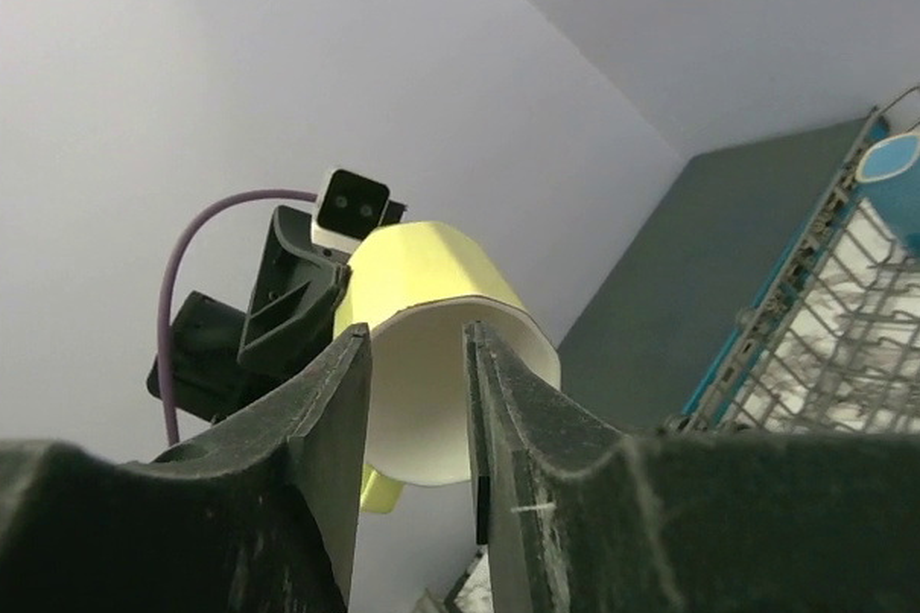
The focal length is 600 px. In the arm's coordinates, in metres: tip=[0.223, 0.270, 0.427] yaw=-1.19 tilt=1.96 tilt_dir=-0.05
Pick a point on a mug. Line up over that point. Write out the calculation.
Mug: pixel (425, 280)
Going straight down, the gripper lands: below the picture
Offset right in the picture ≈ -0.005 m
Offset up in the picture ≈ 0.060 m
Picture right, in the arm's axes = (cos(yaw), sin(yaw)) = (cos(-1.19), sin(-1.19)) = (0.372, -0.928)
Picture up, in the arm's axes = (-sin(yaw), cos(yaw)) = (0.928, 0.372)
Move = offset right × picture right + offset up × picture up = -0.005 × (0.372, -0.928) + 0.060 × (0.928, 0.372) = (0.054, 0.027) m
Goal = tip + move = (0.223, 0.270) + (0.054, 0.027) = (0.277, 0.297) m
Distance to move = √(0.054² + 0.027²) = 0.060 m
Lined up to begin with (within 0.02 m)? 0.060 ≥ 0.02, so no
